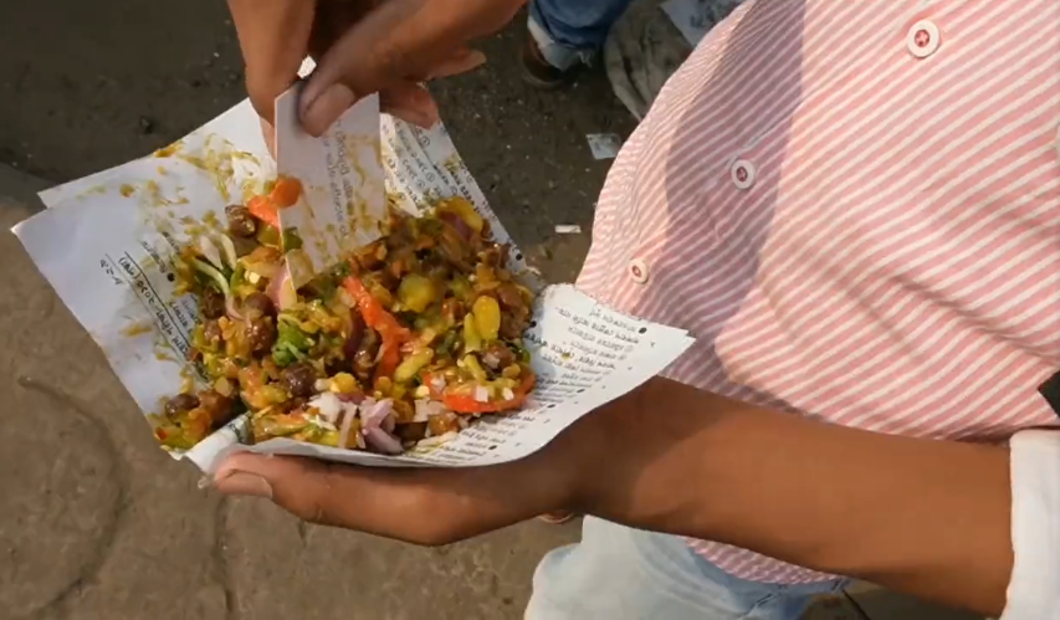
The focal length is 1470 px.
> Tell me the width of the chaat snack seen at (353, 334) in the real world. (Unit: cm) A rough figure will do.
About 12 cm.
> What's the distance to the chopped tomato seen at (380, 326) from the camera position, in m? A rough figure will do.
About 0.50 m.
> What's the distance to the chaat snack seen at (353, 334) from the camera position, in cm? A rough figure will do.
About 50 cm.
